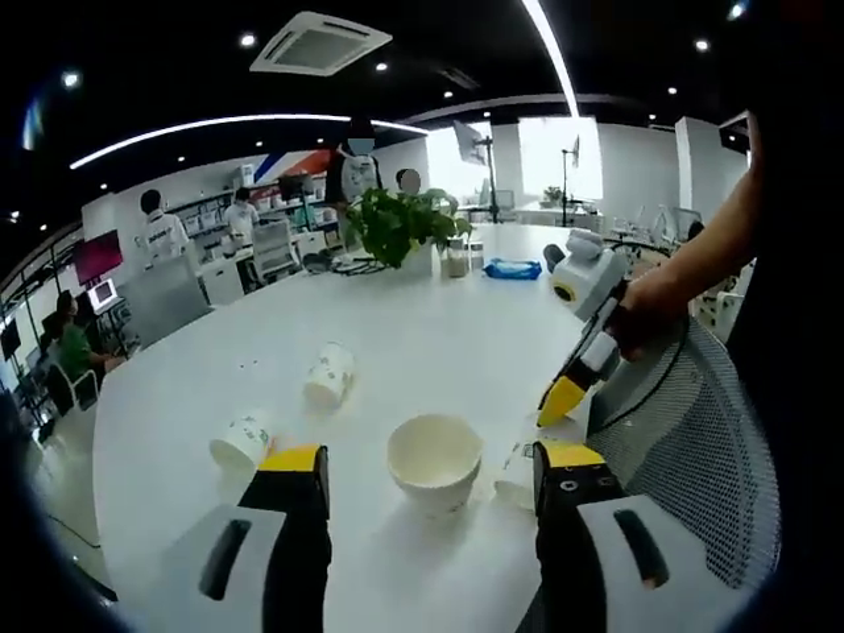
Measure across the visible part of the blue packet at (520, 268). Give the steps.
Real size ≈ 17.5 cm
Opposite edges: (484, 267), (541, 270)
Size in the image = √((541 - 484)² + (270 - 267)²) = 57 px
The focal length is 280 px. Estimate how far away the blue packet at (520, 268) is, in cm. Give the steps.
Depth = focal length · real size / size in the image = 280 · 17.5 / 57 = 86.0 cm
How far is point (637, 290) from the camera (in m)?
0.22
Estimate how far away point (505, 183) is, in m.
5.27
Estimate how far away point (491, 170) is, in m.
2.12
